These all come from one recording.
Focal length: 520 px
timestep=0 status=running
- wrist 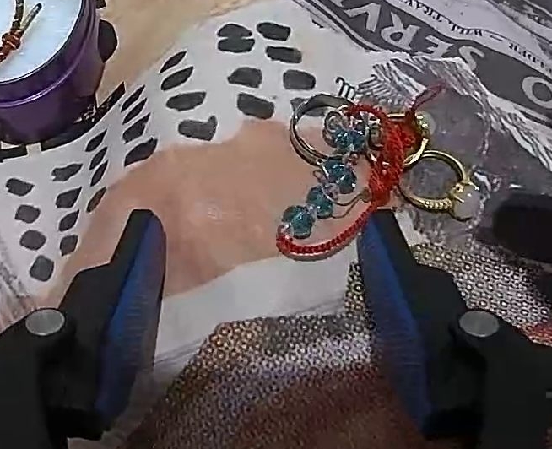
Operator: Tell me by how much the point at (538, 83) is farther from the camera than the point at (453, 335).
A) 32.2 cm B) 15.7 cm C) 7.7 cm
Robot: C
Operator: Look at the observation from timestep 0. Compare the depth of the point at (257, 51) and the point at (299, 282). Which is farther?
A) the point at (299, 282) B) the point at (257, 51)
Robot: B
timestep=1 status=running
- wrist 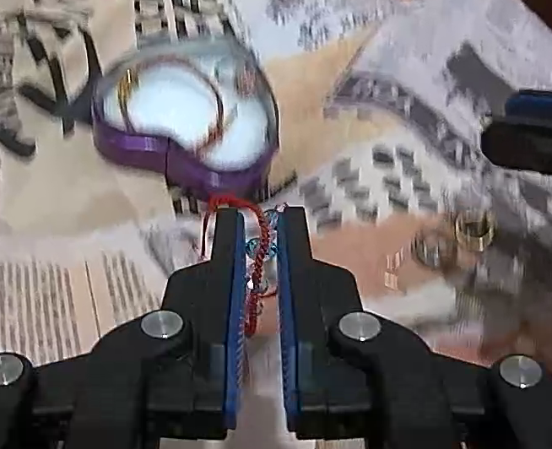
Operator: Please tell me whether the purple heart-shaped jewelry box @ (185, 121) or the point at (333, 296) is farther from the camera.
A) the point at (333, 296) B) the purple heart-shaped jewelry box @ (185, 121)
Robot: B
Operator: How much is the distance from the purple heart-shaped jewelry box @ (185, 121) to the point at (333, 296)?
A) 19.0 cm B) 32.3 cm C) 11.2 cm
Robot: A
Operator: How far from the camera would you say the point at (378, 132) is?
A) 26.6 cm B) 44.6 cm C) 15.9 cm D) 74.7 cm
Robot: A
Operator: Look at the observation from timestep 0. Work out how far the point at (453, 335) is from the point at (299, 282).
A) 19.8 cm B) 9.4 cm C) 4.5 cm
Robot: C
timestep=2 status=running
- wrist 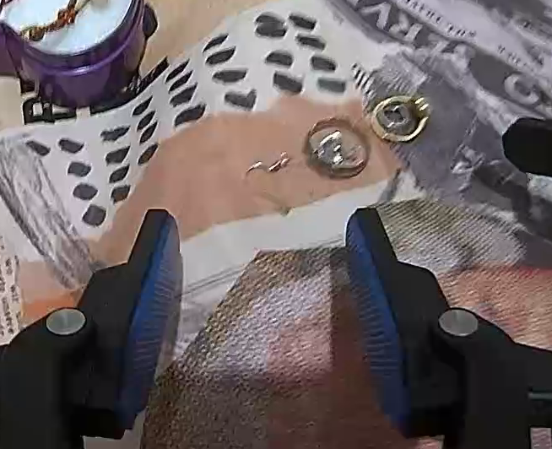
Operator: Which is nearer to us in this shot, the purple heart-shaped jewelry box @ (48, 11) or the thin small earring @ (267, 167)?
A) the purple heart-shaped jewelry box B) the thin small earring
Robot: B
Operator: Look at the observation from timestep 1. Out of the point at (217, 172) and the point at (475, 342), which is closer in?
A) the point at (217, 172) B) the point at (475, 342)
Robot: B
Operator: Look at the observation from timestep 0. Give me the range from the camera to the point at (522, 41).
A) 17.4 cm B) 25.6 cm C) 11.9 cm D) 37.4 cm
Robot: A
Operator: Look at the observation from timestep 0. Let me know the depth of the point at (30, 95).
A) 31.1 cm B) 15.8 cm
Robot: B
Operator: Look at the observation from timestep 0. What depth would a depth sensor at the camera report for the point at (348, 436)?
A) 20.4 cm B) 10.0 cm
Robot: B
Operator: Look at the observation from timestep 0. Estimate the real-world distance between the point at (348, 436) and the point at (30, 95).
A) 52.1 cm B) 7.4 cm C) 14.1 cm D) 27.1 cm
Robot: C
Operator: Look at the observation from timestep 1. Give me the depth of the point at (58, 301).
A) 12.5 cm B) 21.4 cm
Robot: B
